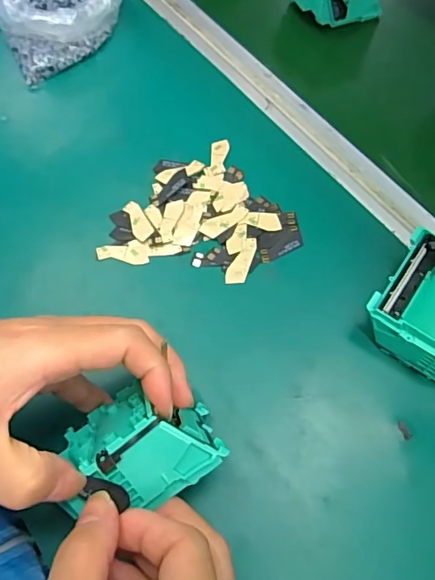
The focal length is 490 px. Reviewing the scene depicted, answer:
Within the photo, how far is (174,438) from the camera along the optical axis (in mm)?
226

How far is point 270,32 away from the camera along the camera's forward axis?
471mm

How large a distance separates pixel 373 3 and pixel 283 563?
0.472 metres

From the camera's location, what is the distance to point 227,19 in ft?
1.625

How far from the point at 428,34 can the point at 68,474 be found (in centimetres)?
49.6

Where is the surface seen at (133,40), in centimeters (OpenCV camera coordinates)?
(-7.7, -23.1, 45.3)

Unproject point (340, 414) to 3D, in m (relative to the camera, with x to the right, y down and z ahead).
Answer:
(0.077, 0.077, 0.299)

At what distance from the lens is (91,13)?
1.398 feet

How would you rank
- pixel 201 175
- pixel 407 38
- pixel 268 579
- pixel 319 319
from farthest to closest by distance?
pixel 407 38
pixel 201 175
pixel 319 319
pixel 268 579

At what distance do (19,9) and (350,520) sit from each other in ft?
1.495

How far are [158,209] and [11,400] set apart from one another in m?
0.194

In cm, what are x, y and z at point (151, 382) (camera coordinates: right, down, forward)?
(-3.1, 4.4, 23.6)

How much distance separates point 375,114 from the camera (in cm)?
41.5

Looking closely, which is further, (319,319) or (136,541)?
(319,319)

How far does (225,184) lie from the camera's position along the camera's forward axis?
0.373m

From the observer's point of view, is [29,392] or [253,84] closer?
[29,392]

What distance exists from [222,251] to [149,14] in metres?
0.272

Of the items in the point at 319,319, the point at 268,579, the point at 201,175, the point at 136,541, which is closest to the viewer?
the point at 136,541

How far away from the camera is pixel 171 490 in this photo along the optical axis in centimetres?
23.0

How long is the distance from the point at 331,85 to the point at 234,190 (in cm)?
15.5

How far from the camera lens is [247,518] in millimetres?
274

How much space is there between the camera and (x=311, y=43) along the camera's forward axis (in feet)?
1.519

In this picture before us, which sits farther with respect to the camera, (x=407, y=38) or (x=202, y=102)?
(x=407, y=38)
